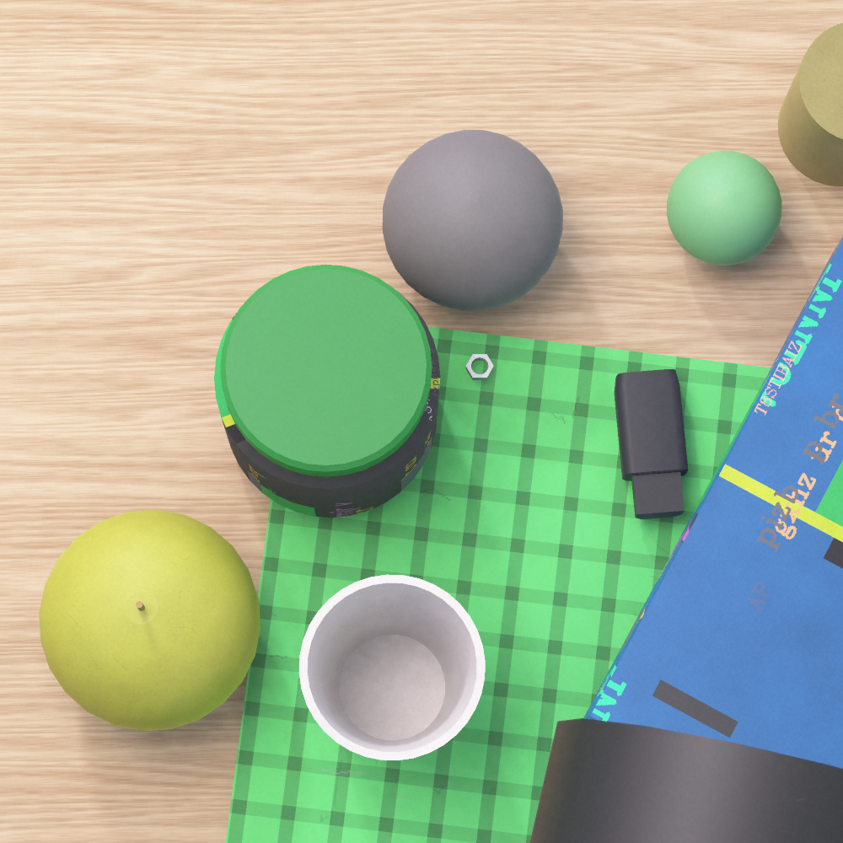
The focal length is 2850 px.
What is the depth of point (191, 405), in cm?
113.7
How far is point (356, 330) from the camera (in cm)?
104.3
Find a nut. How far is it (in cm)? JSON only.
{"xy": [475, 358], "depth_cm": 113.4}
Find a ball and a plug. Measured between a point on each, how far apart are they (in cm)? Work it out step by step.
Ball: pixel (472, 220), depth ≈ 108.0 cm
Plug: pixel (652, 440), depth ≈ 111.7 cm
Difference in the image plane ≈ 11.0 cm
Depth difference = 111.7 - 108.0 = 3.7 cm
Total distance = √(difference in the image plane² + depth difference²) = √(11.0² + 3.7²) = 11.6 cm
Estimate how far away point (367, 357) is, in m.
1.041
